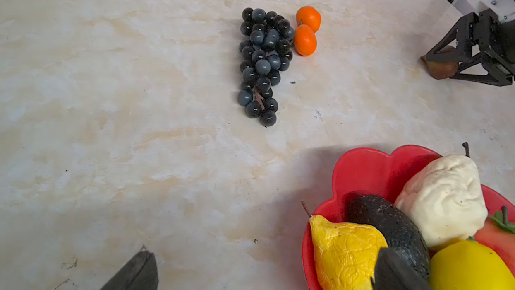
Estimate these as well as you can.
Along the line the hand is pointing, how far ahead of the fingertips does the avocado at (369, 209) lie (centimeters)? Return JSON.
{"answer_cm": 11.9}

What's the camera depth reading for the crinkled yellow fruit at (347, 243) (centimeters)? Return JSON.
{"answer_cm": 19.5}

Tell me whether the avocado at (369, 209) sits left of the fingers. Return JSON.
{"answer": false}

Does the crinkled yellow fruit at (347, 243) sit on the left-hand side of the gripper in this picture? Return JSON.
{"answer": false}

